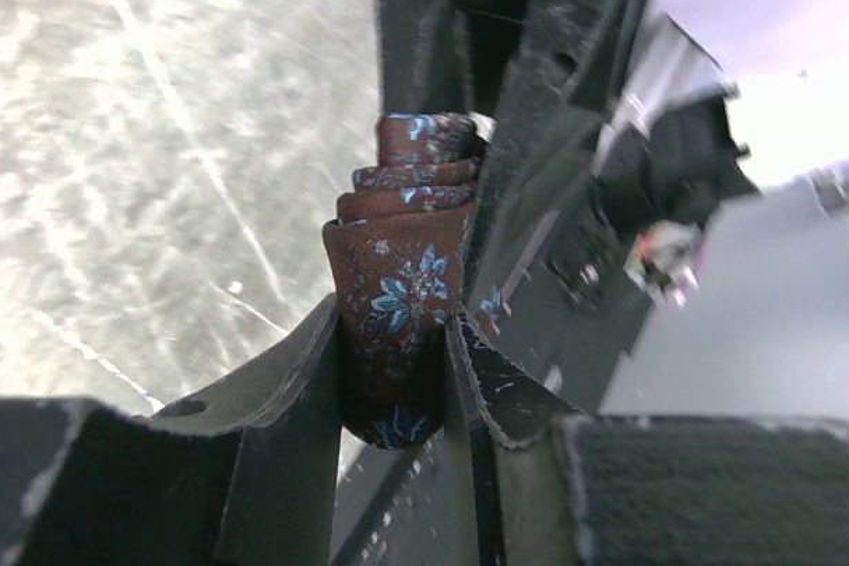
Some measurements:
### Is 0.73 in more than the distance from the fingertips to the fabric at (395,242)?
No

